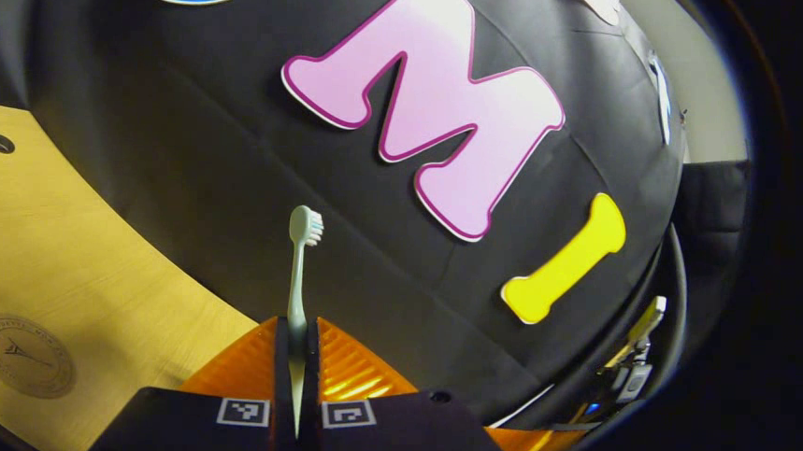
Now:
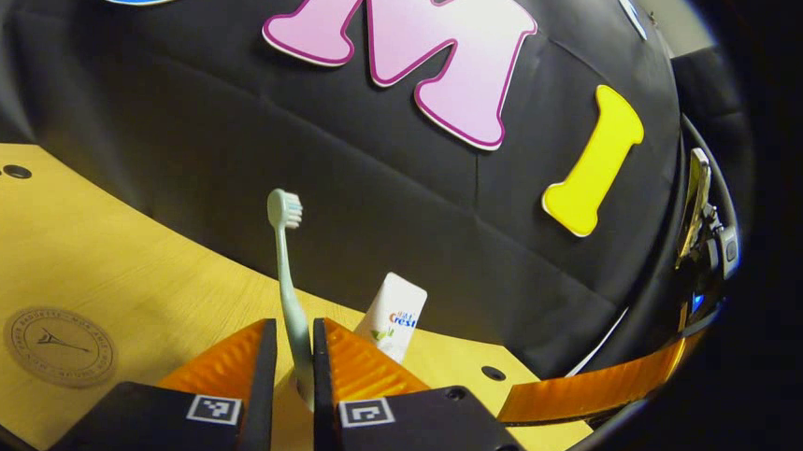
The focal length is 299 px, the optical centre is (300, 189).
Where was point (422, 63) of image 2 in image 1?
[433, 145]
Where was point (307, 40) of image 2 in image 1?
[324, 93]
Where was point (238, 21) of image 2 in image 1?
[260, 48]
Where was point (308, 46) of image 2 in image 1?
[325, 100]
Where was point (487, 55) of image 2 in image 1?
[502, 147]
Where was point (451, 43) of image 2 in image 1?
[471, 128]
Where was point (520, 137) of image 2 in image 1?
[502, 233]
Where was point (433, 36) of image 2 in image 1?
[455, 118]
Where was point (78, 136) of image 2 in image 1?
[72, 121]
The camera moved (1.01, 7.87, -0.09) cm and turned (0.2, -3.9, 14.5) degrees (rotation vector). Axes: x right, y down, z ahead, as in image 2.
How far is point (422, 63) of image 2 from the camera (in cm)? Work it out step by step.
Same point in image 1: (433, 145)
Lens distortion: too large to triangulate
Estimated depth ≈ 33.6 cm
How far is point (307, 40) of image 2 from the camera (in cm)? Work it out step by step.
Same point in image 1: (324, 93)
Lens distortion: too large to triangulate
Estimated depth ≈ 33.6 cm
